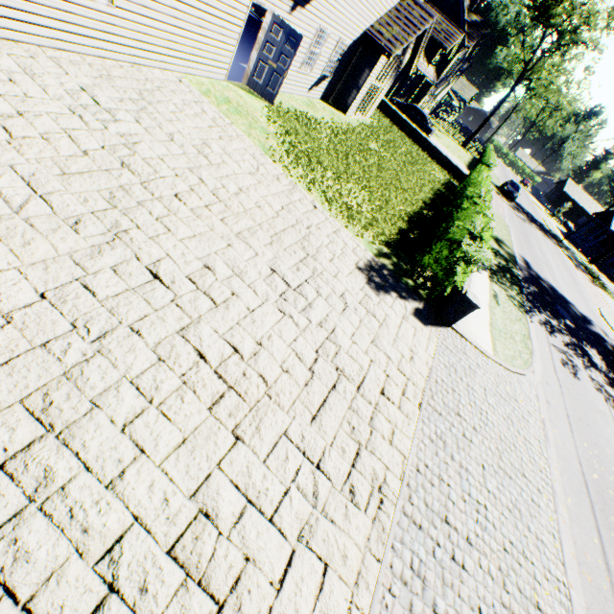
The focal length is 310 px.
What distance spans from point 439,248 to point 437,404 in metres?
3.88

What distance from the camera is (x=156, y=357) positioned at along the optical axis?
11.8 feet

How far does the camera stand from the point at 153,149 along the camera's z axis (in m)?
5.89

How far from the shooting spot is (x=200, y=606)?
256 centimetres

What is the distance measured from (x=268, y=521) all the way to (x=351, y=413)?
74.7 inches

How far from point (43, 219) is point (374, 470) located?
5434 millimetres

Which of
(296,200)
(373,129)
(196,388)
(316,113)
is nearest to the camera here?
(196,388)

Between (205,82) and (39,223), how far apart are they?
7.78 m

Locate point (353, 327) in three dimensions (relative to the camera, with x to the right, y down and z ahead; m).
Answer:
(0.90, 0.40, 5.91)

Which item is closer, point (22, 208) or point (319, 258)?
point (22, 208)

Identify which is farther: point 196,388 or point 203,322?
point 203,322

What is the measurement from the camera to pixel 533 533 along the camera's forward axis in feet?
16.7

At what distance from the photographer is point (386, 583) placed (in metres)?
3.44

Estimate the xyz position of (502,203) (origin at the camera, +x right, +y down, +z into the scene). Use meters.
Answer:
(19.45, -10.27, 30.58)

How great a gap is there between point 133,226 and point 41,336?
6.79 feet

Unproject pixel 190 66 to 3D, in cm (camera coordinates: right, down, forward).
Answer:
(-329, -678, 866)

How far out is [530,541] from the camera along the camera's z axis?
4.93m

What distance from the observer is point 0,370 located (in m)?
2.78

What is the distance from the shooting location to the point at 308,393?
4426 millimetres

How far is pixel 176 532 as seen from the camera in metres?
2.75

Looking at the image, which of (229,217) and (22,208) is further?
(229,217)

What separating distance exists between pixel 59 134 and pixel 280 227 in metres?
3.92

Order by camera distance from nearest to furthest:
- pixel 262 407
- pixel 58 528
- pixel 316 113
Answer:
1. pixel 58 528
2. pixel 262 407
3. pixel 316 113
